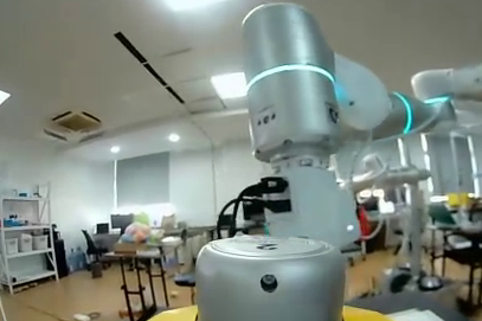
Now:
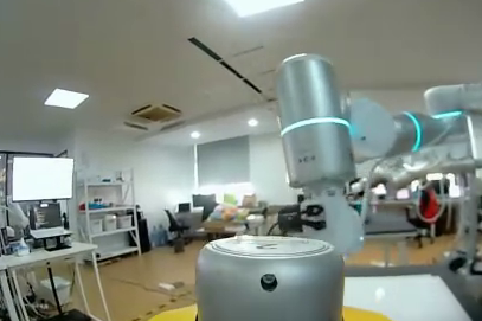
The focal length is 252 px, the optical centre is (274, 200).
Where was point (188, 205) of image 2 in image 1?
[107, 226]
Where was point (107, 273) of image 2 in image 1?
[23, 300]
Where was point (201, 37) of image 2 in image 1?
[128, 33]
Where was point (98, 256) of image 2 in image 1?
[14, 280]
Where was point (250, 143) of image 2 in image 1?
[170, 161]
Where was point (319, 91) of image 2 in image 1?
moved
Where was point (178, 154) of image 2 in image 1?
[97, 170]
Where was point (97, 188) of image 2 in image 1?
[13, 203]
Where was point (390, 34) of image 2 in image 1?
[329, 43]
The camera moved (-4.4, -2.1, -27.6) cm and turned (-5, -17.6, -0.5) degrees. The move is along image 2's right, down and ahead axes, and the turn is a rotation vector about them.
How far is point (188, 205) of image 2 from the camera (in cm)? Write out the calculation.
Same point in image 1: (107, 226)
Lens distortion: too large to triangulate
Depth ≈ 584.5 cm
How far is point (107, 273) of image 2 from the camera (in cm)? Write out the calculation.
Same point in image 1: (23, 300)
Lens distortion: too large to triangulate
Depth ≈ 309.3 cm
